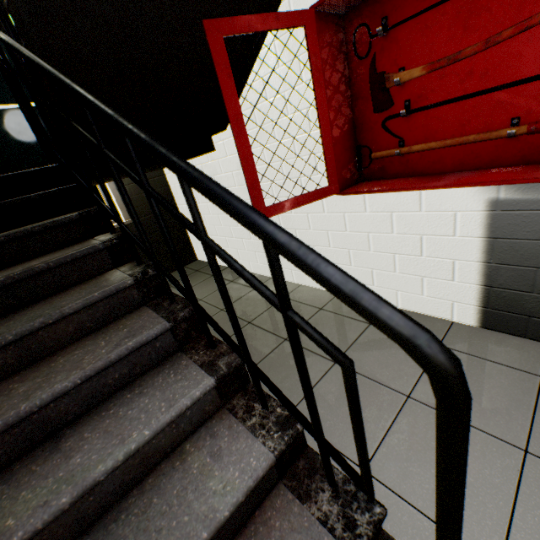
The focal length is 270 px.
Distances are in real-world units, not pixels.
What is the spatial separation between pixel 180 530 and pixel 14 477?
1.95ft

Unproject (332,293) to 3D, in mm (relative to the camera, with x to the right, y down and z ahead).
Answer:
(115, 43, 500)

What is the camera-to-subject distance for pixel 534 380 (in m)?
1.47

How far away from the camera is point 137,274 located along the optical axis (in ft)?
4.61

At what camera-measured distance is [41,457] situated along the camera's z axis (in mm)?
940

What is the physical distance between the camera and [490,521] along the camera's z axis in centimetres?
103

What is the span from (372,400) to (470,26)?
199 centimetres

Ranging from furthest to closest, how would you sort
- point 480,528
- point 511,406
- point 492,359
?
1. point 492,359
2. point 511,406
3. point 480,528

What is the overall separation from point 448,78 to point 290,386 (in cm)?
202

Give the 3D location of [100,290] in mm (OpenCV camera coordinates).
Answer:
(-822, 100, 1312)

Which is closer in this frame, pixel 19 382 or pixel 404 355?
pixel 19 382

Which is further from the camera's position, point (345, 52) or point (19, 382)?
point (345, 52)

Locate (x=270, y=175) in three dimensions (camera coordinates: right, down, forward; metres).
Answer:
(0.00, -0.94, 2.68)

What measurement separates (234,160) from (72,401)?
260 cm

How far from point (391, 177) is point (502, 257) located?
82 cm

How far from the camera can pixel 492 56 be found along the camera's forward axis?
1.28m

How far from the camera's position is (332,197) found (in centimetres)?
228

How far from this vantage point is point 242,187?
121 inches

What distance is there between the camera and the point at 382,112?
1.72 meters

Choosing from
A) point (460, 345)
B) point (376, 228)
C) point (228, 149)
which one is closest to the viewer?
point (460, 345)

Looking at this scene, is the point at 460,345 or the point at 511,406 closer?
the point at 511,406

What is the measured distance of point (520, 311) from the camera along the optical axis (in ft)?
5.50

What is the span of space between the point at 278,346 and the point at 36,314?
1.58 meters
